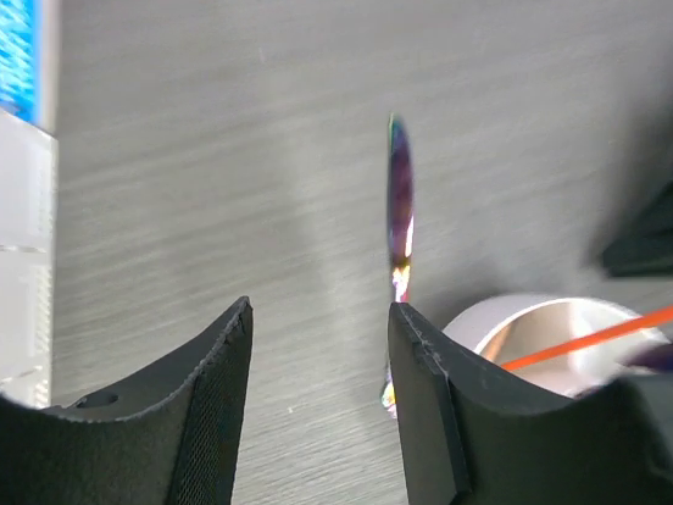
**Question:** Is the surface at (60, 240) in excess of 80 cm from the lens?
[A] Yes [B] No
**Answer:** B

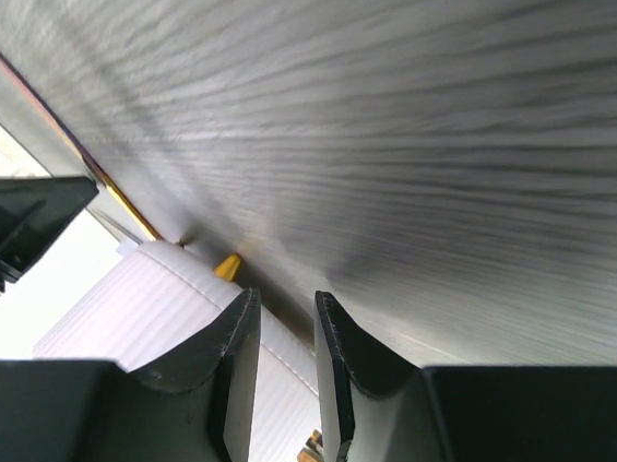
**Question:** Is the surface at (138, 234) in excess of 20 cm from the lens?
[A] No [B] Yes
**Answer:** B

